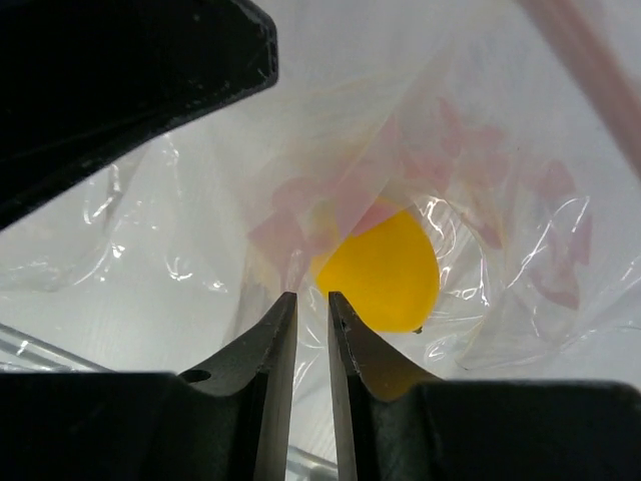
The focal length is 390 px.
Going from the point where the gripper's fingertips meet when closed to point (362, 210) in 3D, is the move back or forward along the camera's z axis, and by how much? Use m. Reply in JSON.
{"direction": "forward", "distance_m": 0.093}

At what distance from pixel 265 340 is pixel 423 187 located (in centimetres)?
17.2

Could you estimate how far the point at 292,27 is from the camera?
0.723 feet

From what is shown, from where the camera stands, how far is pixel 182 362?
1.015 ft

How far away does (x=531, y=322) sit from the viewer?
0.847ft

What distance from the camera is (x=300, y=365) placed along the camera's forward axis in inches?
11.64

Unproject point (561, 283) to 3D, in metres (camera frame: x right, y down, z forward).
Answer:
(0.153, 0.025, 0.247)

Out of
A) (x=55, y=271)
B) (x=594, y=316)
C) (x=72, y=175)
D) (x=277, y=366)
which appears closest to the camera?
(x=72, y=175)

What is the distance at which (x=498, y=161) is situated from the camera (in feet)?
0.745

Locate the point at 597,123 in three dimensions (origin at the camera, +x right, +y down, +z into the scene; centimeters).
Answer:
(15.3, -6.7, 21.5)

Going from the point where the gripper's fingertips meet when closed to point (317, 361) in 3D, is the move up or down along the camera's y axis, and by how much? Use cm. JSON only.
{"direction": "down", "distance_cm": 6.7}

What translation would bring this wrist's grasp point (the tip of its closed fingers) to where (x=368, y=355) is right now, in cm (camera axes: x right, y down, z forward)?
(1.4, 0.5, -6.1)

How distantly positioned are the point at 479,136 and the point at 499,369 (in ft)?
0.526

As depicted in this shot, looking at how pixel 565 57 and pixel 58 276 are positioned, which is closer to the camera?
pixel 565 57

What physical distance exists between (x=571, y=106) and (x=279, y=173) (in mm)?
170

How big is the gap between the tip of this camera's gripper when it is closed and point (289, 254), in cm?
11.5

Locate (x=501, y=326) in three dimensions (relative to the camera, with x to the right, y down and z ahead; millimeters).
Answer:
(121, 55, 261)

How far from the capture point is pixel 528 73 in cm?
21.2

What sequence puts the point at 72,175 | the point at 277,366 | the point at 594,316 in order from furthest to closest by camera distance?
the point at 594,316
the point at 277,366
the point at 72,175

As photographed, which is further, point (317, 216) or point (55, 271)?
point (55, 271)

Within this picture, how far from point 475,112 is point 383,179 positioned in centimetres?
6.4

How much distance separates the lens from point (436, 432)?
31 mm

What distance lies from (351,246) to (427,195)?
56 mm

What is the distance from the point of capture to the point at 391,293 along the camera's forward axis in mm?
233

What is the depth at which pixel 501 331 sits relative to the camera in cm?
26.2

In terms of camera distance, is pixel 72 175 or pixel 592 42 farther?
pixel 592 42

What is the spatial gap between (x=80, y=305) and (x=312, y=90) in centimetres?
24.2
